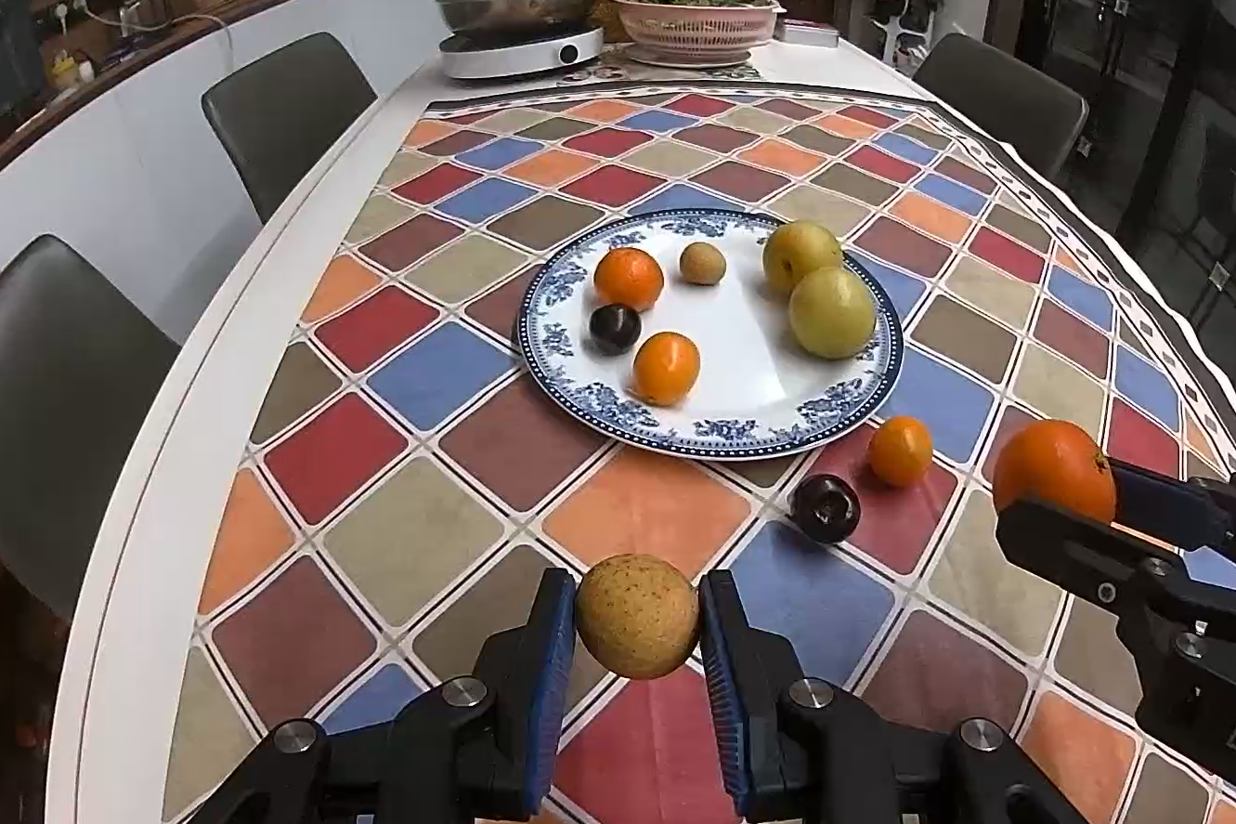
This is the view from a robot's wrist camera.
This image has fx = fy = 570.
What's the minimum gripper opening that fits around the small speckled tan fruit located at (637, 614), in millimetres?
24 mm.
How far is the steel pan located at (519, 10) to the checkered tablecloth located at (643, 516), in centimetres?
72.7 cm.
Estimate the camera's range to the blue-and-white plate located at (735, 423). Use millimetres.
266 mm.
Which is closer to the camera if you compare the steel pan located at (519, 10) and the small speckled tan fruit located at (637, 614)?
The small speckled tan fruit.
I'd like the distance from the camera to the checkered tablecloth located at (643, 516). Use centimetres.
24.7 cm.
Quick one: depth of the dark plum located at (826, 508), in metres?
0.221 m.
